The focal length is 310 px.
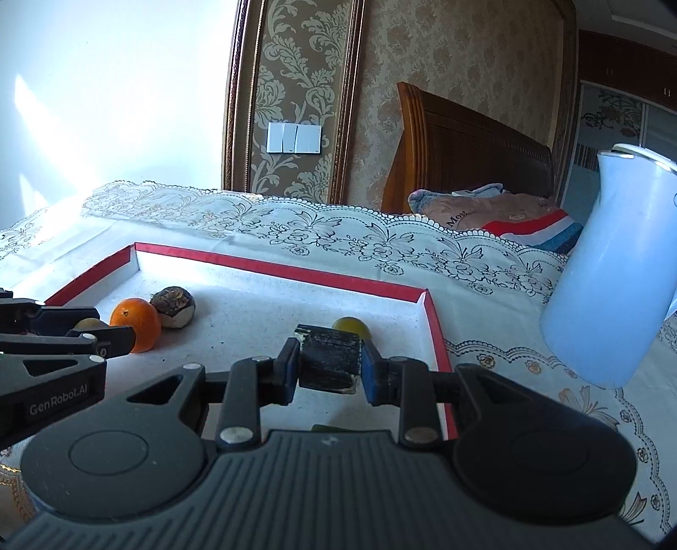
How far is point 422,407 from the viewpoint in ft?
0.220

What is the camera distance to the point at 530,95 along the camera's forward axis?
1.540 metres

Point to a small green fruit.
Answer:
(352, 327)

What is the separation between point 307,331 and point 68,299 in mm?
241

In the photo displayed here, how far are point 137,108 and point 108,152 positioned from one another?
14.6 cm

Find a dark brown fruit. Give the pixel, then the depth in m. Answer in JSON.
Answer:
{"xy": [174, 307], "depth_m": 0.234}

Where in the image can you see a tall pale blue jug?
(614, 275)

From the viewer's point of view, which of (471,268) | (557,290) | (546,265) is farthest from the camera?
(546,265)

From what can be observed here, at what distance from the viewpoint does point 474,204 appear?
1074mm

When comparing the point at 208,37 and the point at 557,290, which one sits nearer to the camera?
the point at 557,290

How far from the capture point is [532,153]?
1687 millimetres

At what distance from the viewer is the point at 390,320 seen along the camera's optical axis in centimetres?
28.5

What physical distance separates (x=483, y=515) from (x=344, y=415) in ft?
0.554

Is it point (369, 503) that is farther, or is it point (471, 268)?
point (471, 268)

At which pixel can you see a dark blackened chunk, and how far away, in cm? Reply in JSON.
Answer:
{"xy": [330, 360], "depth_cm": 12.8}

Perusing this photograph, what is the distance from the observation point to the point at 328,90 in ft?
2.820

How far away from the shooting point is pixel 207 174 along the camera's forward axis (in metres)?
0.812

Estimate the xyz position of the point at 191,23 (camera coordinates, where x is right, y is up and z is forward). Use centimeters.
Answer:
(-37.1, 66.0, 59.0)

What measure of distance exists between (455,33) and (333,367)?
1.541m

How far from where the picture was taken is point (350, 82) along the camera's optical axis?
2.880 feet

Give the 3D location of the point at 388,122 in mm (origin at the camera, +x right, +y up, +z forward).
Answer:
(223, 553, 1086)
